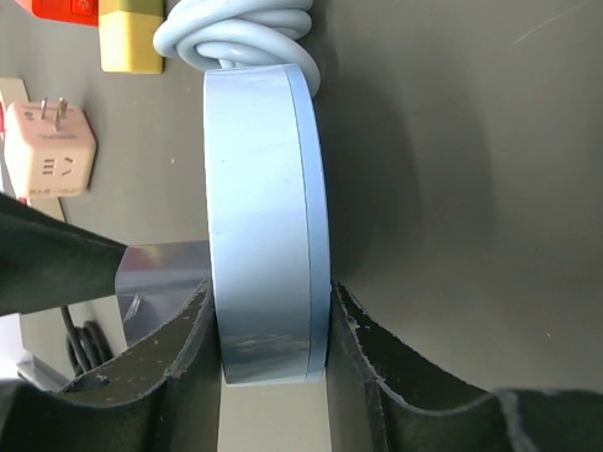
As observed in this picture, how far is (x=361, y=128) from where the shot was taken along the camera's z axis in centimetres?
17.2

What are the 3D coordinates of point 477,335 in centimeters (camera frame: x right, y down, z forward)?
(5.3, 3.3, 14.6)

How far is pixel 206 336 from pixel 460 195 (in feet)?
0.29

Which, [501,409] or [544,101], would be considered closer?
[501,409]

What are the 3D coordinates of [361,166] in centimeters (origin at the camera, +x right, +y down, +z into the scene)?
(2.2, -2.1, 17.4)

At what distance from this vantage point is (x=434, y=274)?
155mm

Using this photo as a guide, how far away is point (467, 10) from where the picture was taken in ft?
0.45

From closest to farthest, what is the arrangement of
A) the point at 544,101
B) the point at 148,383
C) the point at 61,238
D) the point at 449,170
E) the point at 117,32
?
the point at 148,383, the point at 544,101, the point at 449,170, the point at 61,238, the point at 117,32

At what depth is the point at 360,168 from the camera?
0.573 feet

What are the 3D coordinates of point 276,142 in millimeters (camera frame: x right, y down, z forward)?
(-6, -20, 115)

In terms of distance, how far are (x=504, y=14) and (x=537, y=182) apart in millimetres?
46

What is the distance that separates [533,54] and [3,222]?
6.79 inches

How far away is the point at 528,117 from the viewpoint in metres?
0.13

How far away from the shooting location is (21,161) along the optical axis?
1.202 ft

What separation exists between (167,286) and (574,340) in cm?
11.5

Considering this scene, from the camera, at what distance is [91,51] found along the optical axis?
14.95 inches

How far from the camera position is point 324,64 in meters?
0.18

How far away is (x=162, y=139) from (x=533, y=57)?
22.6cm

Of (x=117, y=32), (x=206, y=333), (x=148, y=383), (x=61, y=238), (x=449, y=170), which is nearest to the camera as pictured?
(x=148, y=383)

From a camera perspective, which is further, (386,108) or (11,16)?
(11,16)

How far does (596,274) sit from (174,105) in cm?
23.2

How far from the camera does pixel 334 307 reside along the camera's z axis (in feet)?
0.40

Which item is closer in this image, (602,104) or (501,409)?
(501,409)
